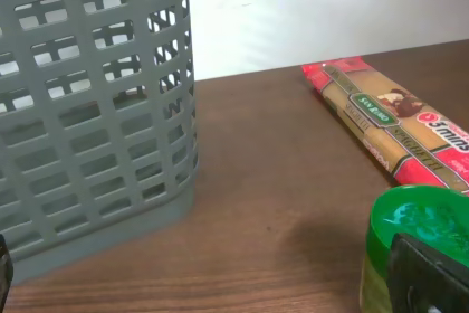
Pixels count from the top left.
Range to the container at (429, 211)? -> 20.0 centimeters
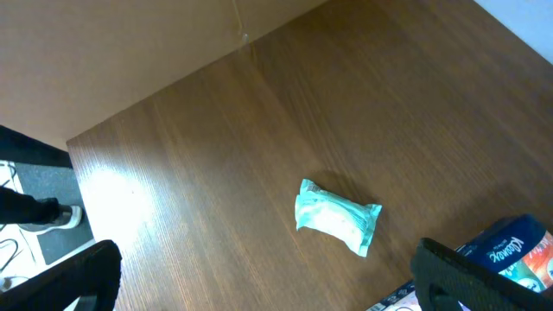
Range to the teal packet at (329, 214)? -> 39.0 centimeters
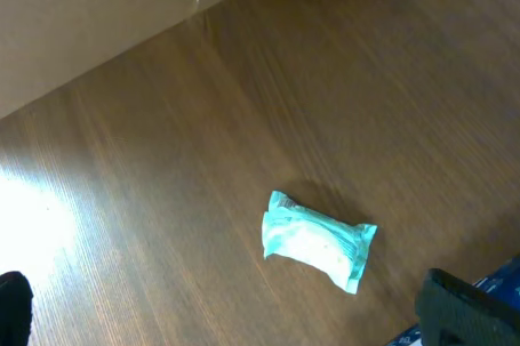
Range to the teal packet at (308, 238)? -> 39.0 centimeters
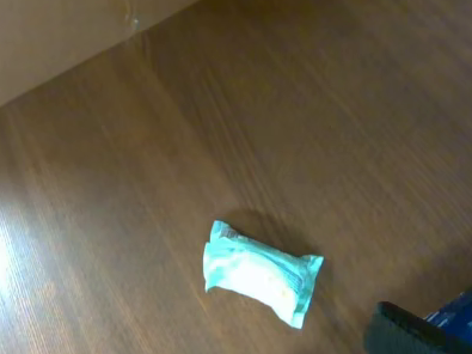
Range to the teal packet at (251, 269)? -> 39.0 centimeters
